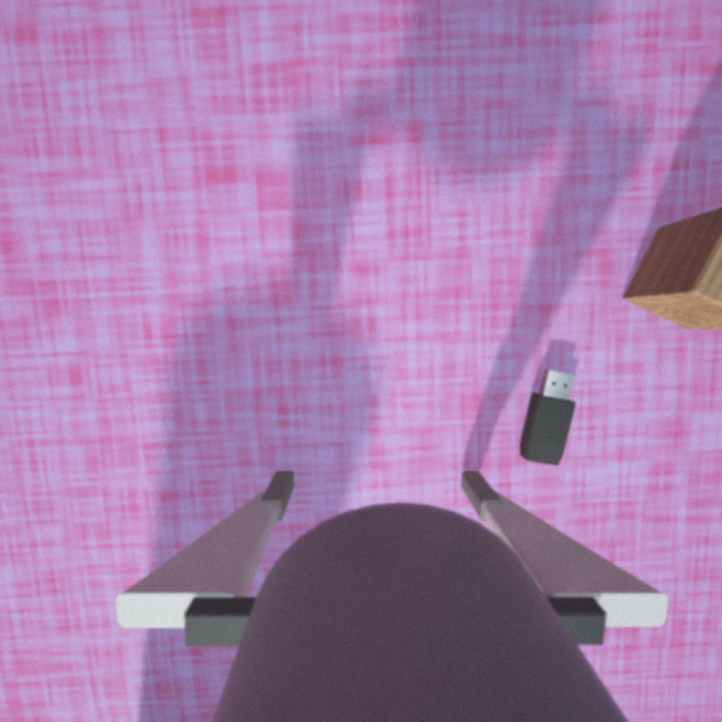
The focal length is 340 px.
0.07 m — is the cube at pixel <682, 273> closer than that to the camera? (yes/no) No.
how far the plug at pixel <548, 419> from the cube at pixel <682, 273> 0.074 m.
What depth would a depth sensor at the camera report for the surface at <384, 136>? 0.149 m.
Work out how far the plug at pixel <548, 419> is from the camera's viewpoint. 0.154 m.
